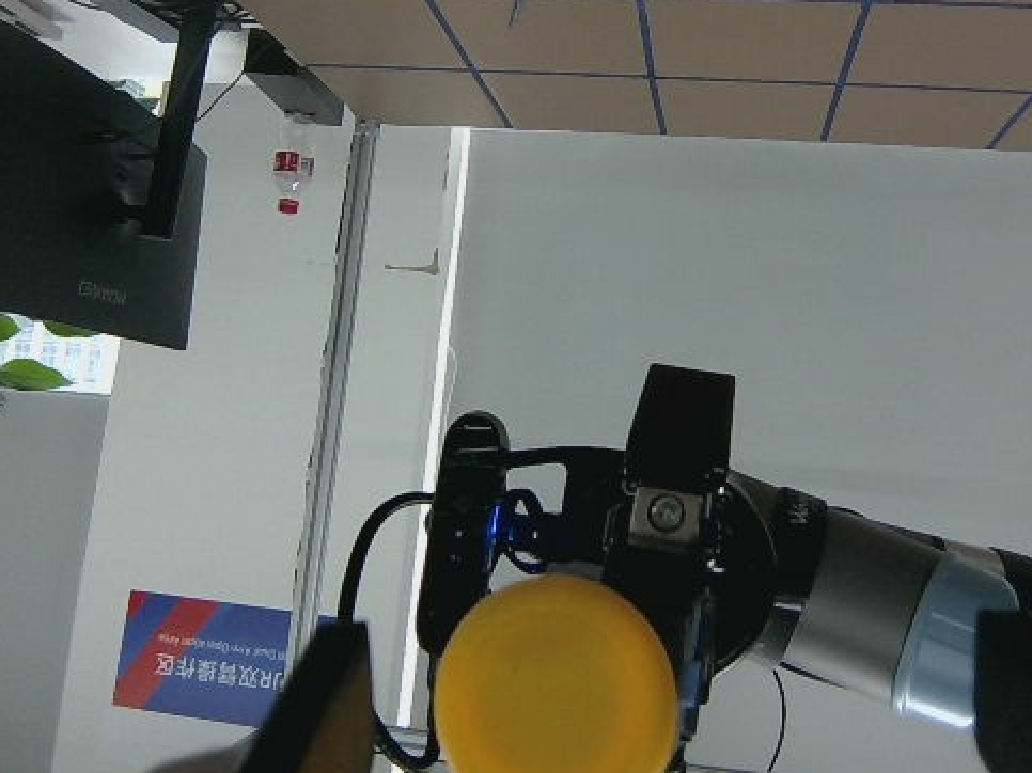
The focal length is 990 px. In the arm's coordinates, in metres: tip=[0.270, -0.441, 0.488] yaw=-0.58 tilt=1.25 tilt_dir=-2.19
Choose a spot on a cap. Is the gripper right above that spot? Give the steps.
Cap: pixel (556, 686)
Where the gripper would land: above the picture
Error right in the picture ≈ -0.017 m
Error up in the picture ≈ -0.007 m
Picture right, in the arm's axes = (cos(yaw), sin(yaw)) = (cos(-0.58), sin(-0.58)) = (0.836, -0.548)
Picture up, in the arm's axes = (-sin(yaw), cos(yaw)) = (0.548, 0.836)
Move = error right × picture right + error up × picture up = -0.017 × (0.836, -0.548) + (-0.007) × (0.548, 0.836) = (-0.018, 0.003) m
Target = tip + move = (0.270, -0.441) + (-0.018, 0.003) = (0.252, -0.438) m
Distance to move = √((-0.018)² + 0.003²) = 0.018 m
Lined up (within 0.02 m)? 0.018 < 0.02, so yes
